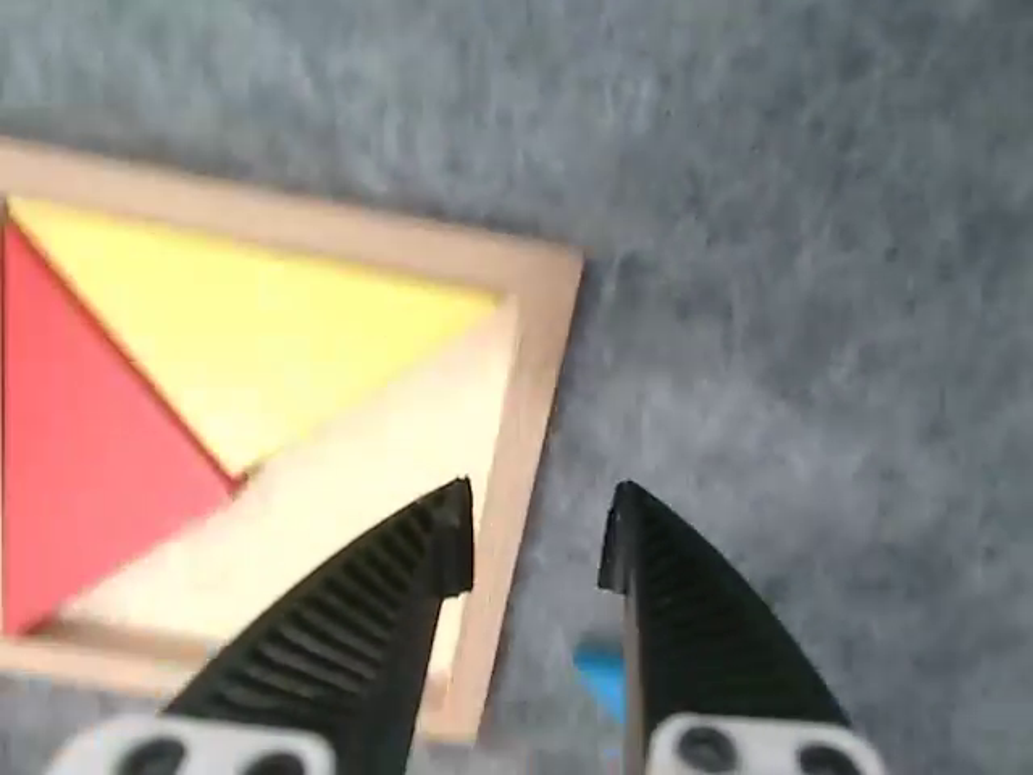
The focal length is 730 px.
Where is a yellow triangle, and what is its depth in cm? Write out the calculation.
Position in the image: (260, 339)
Opposite edges: (210, 451), (253, 245)
Apparent span = sqrt((253 - 210)^2 + (451 - 245)^2) = 210 px
Actual span ≈ 4.5 cm
Distance from the camera = focal length * actual span / apparent span = 730 * 4.5 / 210 = 15.6 cm
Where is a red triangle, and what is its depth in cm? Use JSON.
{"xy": [105, 472], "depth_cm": 15.4}
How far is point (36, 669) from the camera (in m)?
0.171
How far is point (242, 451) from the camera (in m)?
0.154
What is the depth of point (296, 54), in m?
0.140
